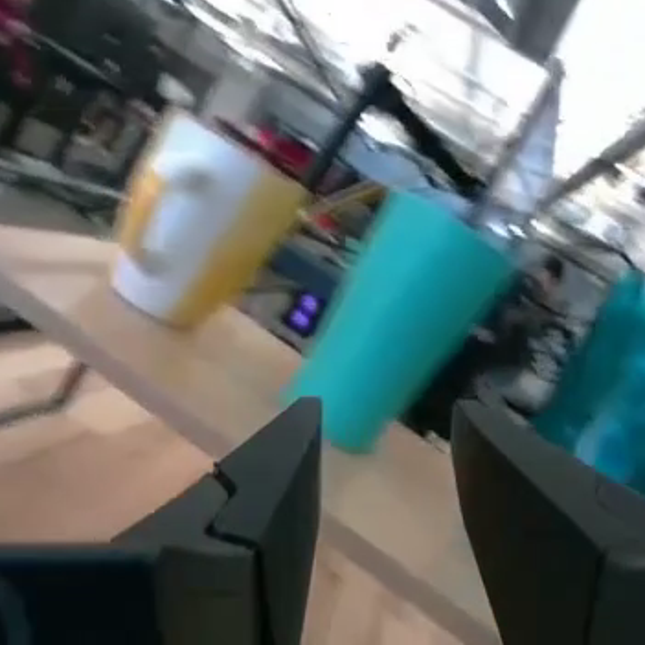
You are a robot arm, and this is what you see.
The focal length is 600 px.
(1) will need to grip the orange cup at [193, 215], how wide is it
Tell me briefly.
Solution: roughly 81 mm
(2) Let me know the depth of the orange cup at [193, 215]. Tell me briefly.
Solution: It's about 303 mm away.
